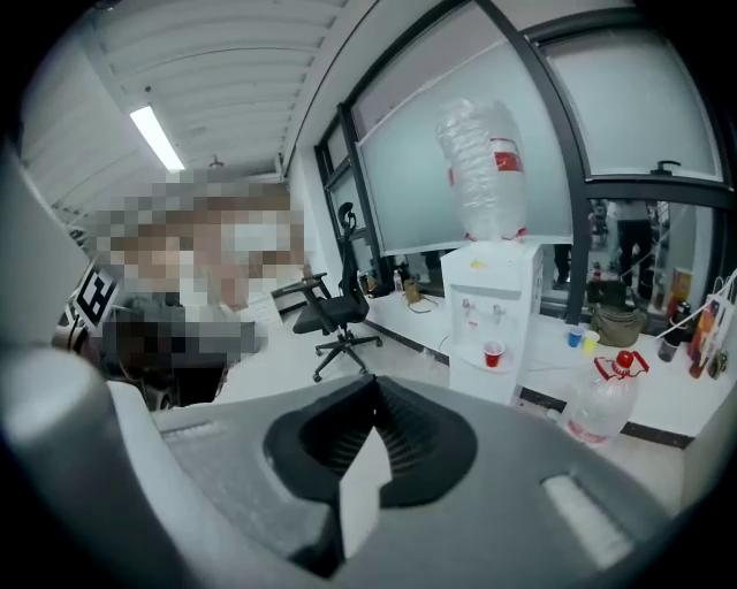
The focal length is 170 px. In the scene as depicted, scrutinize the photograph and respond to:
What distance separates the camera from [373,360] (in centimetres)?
145.1

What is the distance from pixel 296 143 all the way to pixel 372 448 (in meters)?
3.565

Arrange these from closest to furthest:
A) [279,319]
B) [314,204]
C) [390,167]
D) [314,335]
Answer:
1. [390,167]
2. [314,335]
3. [314,204]
4. [279,319]

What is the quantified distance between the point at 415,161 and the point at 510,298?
1305 mm

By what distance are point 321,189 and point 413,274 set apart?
1.976 meters

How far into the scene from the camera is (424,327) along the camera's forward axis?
1.246 m

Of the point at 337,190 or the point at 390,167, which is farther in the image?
the point at 337,190

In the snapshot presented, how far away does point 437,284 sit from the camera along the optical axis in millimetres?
1598

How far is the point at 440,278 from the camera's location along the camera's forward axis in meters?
1.569

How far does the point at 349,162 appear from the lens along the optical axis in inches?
68.09

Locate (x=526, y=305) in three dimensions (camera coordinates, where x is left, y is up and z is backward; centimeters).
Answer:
(-44.4, -3.8, -39.9)

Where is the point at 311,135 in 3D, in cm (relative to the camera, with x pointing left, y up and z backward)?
(87.0, 229.4, -195.0)

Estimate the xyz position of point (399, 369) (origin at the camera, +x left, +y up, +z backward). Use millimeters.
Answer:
(-215, -602, -1270)

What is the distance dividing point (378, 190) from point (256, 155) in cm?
250.5

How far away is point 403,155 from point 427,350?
1.627 m

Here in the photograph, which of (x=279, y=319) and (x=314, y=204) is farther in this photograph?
(x=279, y=319)

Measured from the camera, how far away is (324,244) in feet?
8.430

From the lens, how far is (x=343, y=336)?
4.926 ft

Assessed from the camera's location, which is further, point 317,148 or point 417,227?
point 317,148

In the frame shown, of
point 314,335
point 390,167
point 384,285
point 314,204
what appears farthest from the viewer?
point 314,204

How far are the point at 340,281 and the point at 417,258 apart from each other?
143.6 cm

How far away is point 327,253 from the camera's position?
8.590 ft

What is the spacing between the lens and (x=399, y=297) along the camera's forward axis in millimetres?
1635
